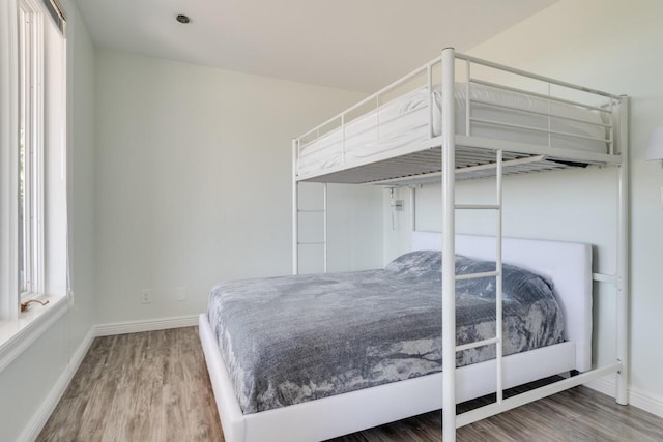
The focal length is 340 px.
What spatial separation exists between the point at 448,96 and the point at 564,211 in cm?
146

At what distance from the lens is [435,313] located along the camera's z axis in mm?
1845

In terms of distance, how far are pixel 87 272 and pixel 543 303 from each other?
3.34m

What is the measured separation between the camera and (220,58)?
328 centimetres

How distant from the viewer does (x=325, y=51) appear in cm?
314

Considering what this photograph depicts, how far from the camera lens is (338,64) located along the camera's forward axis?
3.42 m

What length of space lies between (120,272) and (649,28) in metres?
4.21

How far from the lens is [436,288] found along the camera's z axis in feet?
8.07

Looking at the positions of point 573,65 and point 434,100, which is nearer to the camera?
point 434,100

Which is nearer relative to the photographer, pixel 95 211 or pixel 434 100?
pixel 434 100

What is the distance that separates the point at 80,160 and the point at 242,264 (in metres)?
1.68

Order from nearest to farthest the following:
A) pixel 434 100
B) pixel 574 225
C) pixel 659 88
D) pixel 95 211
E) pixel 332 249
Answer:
pixel 434 100, pixel 659 88, pixel 574 225, pixel 95 211, pixel 332 249

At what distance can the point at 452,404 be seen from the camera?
1465 millimetres

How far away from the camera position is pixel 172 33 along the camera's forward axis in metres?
2.84

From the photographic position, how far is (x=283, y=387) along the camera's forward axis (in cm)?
142

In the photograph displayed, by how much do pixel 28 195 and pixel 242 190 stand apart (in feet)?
6.03

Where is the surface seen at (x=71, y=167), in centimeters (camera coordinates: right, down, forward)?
(-180, -37, 238)

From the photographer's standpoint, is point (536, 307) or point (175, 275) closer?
point (536, 307)

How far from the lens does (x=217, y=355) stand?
6.25ft

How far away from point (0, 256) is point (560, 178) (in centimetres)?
319

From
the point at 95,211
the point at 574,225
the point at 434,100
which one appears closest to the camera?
the point at 434,100

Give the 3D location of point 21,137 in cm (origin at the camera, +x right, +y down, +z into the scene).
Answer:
(-150, -41, 166)

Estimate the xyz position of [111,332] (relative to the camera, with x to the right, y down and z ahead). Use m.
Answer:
(-2.00, 1.02, 3.12)
